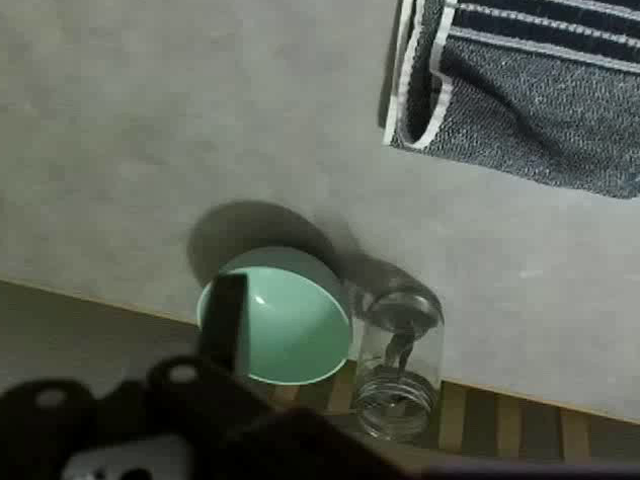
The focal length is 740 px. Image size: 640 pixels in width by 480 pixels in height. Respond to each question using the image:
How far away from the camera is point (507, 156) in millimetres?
553

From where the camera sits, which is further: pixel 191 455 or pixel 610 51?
pixel 610 51

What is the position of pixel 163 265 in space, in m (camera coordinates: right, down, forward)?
(-0.169, 0.027, 0.800)

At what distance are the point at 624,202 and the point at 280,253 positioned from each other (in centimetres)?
31.3

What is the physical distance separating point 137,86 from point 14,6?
0.405 ft

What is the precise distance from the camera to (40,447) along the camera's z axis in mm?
97

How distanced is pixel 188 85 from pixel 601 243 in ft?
1.30

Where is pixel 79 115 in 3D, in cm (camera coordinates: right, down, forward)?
(-22.8, -11.8, 70.1)

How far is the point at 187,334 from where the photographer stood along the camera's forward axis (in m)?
0.89

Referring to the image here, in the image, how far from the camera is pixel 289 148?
0.67 meters

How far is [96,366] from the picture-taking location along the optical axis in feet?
2.82

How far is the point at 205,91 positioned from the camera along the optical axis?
65.5 cm

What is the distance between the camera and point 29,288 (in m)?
0.92

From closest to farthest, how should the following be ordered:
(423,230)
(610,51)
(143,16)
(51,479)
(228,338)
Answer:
(51,479), (228,338), (610,51), (143,16), (423,230)

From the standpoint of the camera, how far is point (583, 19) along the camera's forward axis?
20.19 inches

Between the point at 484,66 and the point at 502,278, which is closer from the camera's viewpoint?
the point at 484,66

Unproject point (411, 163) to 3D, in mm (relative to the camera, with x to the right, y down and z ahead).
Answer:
(81, -68, 657)

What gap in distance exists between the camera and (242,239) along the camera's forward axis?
753mm

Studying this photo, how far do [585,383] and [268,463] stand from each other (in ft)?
2.47

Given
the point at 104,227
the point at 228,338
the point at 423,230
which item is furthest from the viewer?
the point at 104,227

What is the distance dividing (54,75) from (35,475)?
2.126 ft

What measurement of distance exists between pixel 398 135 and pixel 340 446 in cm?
50.1

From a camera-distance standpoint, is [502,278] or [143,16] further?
[502,278]
